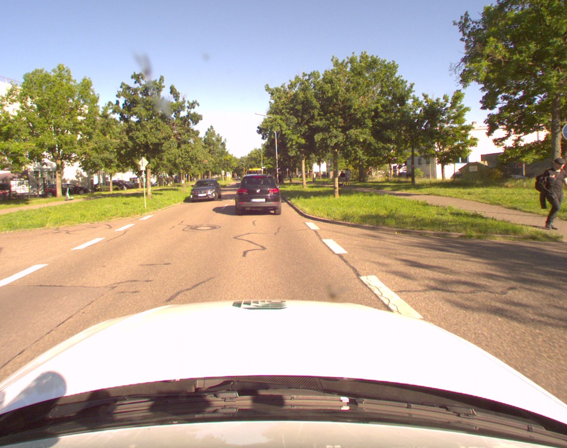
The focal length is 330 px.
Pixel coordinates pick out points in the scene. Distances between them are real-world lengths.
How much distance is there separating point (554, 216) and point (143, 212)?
49.9 feet

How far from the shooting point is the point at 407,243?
7635mm

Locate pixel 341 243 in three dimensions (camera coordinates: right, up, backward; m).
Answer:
(1.25, -0.39, -7.64)

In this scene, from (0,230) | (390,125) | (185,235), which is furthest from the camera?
(390,125)

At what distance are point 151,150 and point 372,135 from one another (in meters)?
16.0

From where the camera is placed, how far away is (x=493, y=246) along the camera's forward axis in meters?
7.31

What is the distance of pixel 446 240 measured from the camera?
8081 millimetres

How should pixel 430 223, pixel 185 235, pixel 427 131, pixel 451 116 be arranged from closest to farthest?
pixel 185 235
pixel 430 223
pixel 427 131
pixel 451 116

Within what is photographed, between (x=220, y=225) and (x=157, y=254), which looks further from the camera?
(x=220, y=225)

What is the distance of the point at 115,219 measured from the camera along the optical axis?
13602 mm

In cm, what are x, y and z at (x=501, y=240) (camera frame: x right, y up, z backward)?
(487, -32, -801)

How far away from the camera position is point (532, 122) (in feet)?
56.2

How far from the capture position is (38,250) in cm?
766

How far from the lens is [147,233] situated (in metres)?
9.41

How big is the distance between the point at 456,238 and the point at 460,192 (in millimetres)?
10267

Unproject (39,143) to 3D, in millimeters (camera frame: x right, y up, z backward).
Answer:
(-19171, 6160, -23496)

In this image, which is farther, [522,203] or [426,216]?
[522,203]

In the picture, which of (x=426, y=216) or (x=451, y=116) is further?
(x=451, y=116)

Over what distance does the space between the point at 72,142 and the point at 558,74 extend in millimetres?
32086

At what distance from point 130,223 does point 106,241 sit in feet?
12.7

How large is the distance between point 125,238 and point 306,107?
1166 centimetres

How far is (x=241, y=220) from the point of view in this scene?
11.6 metres

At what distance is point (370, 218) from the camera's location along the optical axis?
1072 cm
